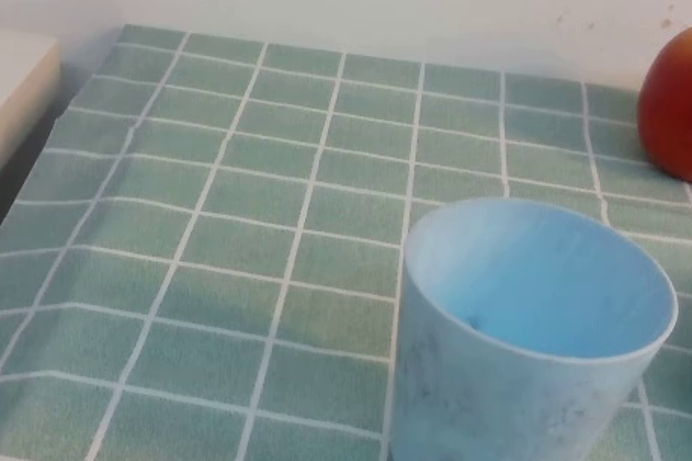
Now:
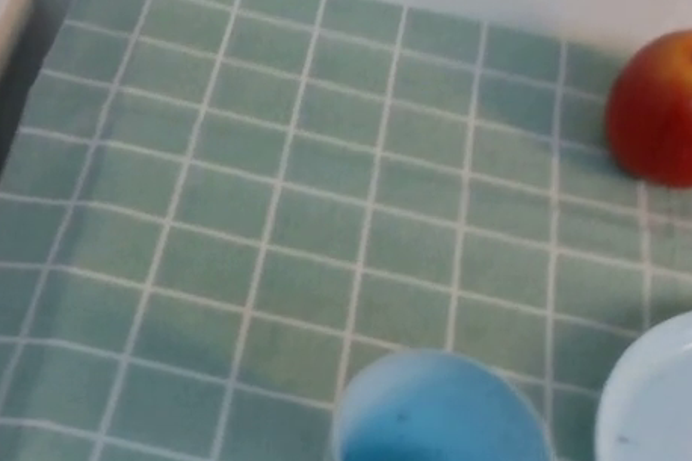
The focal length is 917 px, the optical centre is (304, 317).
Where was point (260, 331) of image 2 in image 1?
[300, 297]
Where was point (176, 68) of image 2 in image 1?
[200, 105]
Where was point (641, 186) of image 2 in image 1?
[687, 187]
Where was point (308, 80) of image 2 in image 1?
[335, 113]
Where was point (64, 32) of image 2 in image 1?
[91, 83]
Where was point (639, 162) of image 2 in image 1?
[686, 154]
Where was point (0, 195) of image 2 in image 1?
[19, 203]
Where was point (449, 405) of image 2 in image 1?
[527, 290]
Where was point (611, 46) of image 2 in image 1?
[628, 84]
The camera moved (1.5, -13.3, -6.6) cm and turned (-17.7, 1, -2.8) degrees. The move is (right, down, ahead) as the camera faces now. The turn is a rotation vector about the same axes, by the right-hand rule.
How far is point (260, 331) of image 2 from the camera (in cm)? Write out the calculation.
Match in image 1: (300, 297)
Lens distortion: small
With the camera's turn undone = (300, 297) rotated by (17.7, -1, 2.8) degrees = (291, 2)
Parallax in y = 2 - 331 = -329 px
Pixels from centre = 2 - 317 = -315 px
Depth = (focal length * move down - pixels from centre * move ahead) / parallax = (917 * (-13.3) - (-315) * (-6.6)) / (-329) = (-12196.1 - 2079) / (-329) = -14275.1 / (-329) = 43.4 cm
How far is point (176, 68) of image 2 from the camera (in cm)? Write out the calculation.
Match in image 1: (200, 105)
Lens distortion: small
With the camera's turn undone = (200, 105) rotated by (17.7, -1, 2.8) degrees = (188, -235)
Parallax in y = -235 - 68 = -303 px
Pixels from centre = -235 - 317 = -552 px
Depth = (focal length * move down - pixels from centre * move ahead) / parallax = (917 * (-13.3) - (-552) * (-6.6)) / (-303) = (-12196.1 - 3643.2) / (-303) = -15839.3 / (-303) = 52.3 cm
